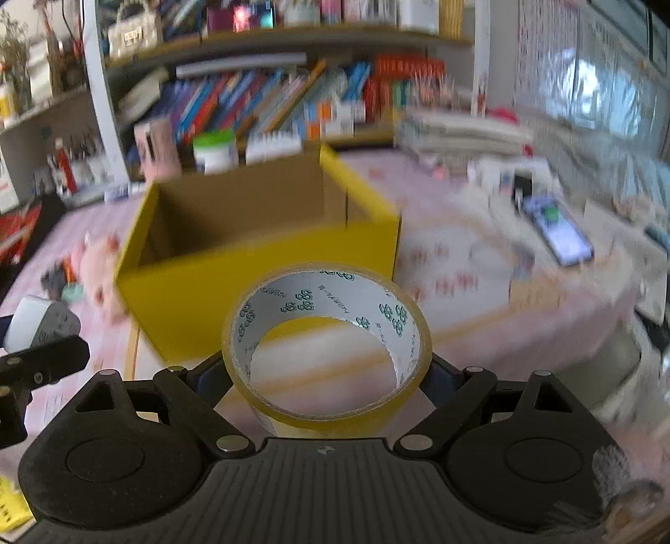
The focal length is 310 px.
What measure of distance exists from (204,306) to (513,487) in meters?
0.26

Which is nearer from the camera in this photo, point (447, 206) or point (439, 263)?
point (439, 263)

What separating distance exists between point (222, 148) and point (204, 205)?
233 millimetres

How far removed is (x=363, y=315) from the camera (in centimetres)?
15.2

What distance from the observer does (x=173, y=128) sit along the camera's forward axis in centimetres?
66.5

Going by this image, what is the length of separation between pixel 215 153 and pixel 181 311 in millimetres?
442

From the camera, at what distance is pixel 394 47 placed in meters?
0.77

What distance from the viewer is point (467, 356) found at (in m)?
0.29

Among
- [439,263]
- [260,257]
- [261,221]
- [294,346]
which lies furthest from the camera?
[261,221]

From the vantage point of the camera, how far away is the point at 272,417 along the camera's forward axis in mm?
90

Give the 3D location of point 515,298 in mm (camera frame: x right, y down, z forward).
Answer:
(244, 25, 346)

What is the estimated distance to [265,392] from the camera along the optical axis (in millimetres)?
270

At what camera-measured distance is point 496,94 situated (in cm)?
99.2

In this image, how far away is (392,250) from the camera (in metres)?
0.27

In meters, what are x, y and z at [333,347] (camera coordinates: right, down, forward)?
(0.010, 0.069, 0.307)

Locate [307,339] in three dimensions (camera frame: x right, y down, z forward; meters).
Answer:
(-0.017, 0.062, 0.315)

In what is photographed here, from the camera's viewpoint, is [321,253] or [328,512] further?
[321,253]

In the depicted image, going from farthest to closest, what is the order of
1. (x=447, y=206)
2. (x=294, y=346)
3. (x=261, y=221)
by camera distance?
(x=447, y=206)
(x=261, y=221)
(x=294, y=346)

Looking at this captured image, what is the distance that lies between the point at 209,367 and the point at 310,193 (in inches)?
15.00

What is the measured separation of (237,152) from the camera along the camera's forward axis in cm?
62.2

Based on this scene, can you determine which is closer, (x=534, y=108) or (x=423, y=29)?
(x=423, y=29)

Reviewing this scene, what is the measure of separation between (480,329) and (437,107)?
0.70 meters

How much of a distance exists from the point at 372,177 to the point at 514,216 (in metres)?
0.30
